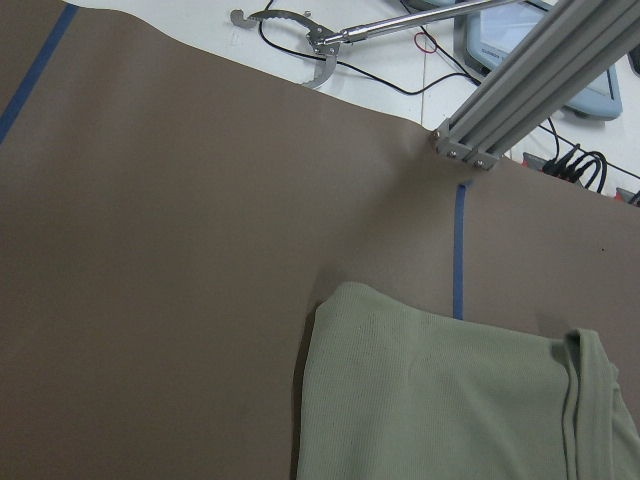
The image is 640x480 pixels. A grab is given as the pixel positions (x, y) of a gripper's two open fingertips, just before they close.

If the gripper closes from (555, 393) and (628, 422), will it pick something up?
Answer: No

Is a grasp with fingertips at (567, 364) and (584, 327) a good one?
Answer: Yes

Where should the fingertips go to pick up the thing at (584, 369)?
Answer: [[556, 344], [625, 371]]

